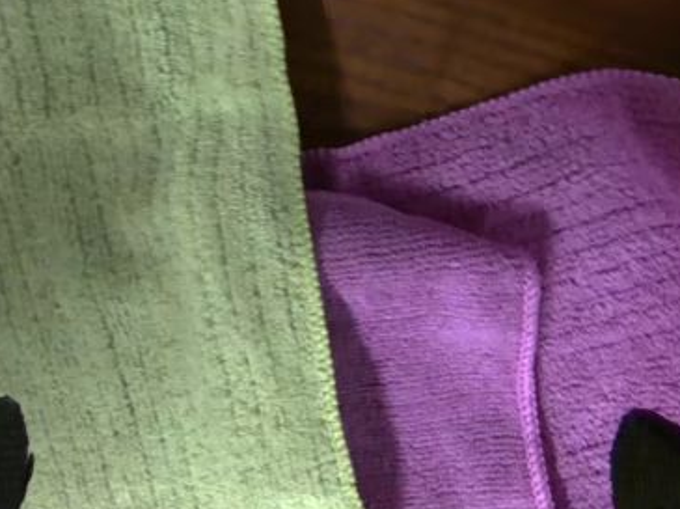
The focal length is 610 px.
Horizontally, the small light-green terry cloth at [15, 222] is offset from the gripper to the left.
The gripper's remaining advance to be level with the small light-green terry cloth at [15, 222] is 3.7 in.
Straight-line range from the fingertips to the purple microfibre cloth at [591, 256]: 4.4 in.
